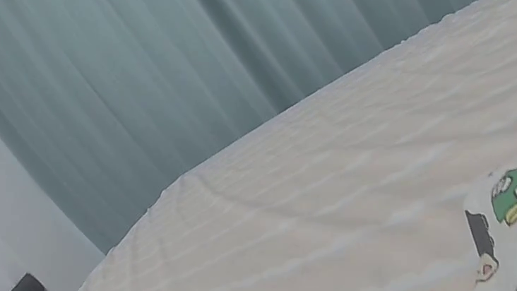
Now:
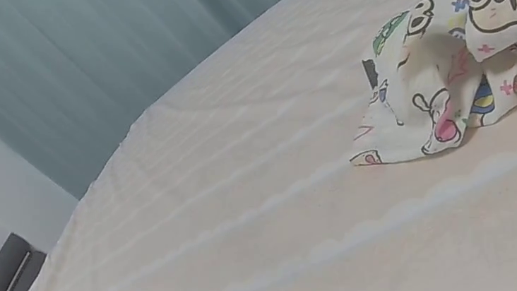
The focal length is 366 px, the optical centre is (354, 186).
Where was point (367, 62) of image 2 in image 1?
[475, 216]
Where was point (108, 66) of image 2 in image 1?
[148, 124]
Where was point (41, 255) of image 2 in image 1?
out of view
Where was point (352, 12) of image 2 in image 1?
[427, 115]
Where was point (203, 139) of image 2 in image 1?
[235, 248]
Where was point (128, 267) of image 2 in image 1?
out of view
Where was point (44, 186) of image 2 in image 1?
[69, 231]
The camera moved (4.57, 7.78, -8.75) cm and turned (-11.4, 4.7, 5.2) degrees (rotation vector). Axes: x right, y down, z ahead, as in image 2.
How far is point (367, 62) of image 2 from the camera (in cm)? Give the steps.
Same point in image 1: (475, 216)
Lens distortion: small
Without the rotation = (475, 216) rotated by (11.4, -4.7, -5.2) degrees = (442, 134)
Parallax in x = 442 − 367 = 75 px
Pixels from centre = 442 − 354 = 88 px
Depth = (focal length × move right − pixels from centre × move ahead) / parallax = (366 × 4.57 − 88 × (-8.75)) / 75 = (1672.62 − (-770)) / 75 = 2442.62 / 75 = 32.6 cm
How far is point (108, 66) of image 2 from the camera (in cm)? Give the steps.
Same point in image 1: (148, 124)
Lens distortion: too large to triangulate
Depth ≈ 158.6 cm
